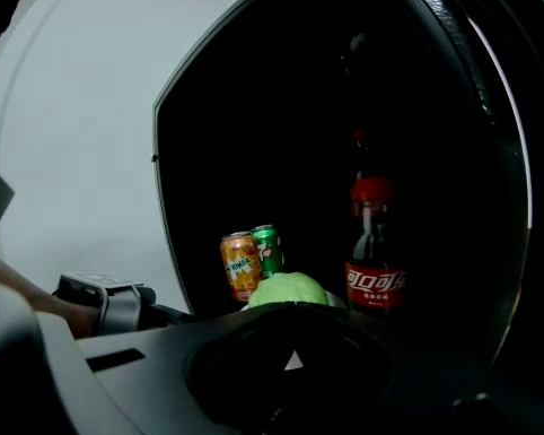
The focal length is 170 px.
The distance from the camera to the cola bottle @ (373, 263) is 103 millimetres.
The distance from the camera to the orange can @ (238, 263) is 265 millimetres.
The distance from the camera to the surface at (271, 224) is 345 millimetres.
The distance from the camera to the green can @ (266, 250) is 314 millimetres.
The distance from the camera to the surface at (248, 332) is 55 millimetres.
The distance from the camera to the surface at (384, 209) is 107 millimetres.
